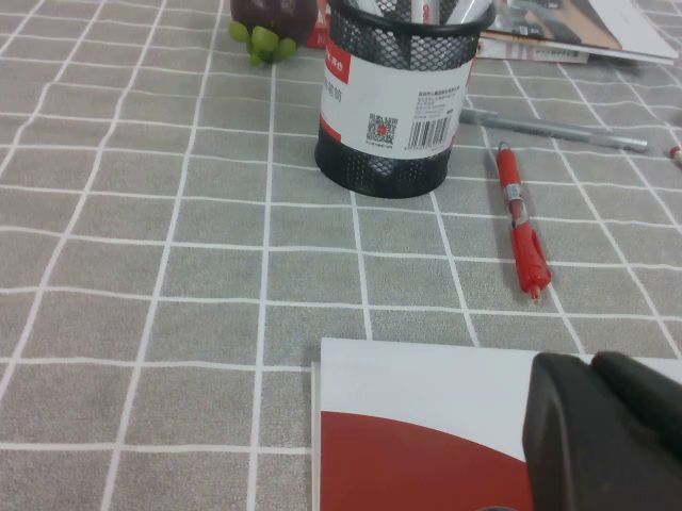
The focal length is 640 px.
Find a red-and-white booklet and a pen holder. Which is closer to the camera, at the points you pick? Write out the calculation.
Red-and-white booklet: pixel (426, 427), depth ≈ 25.2 cm
Pen holder: pixel (396, 96), depth ≈ 33.5 cm
Depths: 25.2 < 33.5
Answer: red-and-white booklet
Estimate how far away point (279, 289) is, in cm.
30.8
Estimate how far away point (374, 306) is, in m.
0.305
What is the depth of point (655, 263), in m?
0.352
